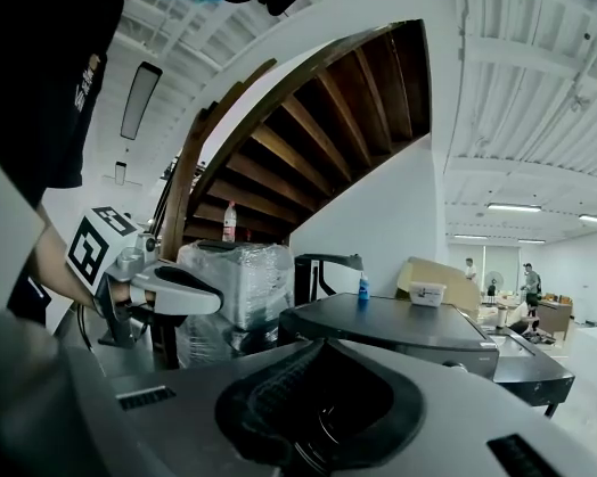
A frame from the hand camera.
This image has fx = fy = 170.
**Depth to the surface at (346, 194), please. Give it in m. Format: JSON**
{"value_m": 1.91}

**between the surface at (317, 175) and the surface at (460, 231) which is further from camera
Format: JSON**
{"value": "surface at (460, 231)"}

**Estimate the distance that separates the surface at (317, 175) and the surface at (411, 325). Give it in m. Format: JSON**
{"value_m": 1.60}

**What's the z-distance of the surface at (411, 325) from the camera? Give it in m. Format: JSON**
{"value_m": 0.38}

**Looking at this photo, what's the depth of the surface at (345, 192)? Give it in m. Format: JSON**
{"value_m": 1.91}

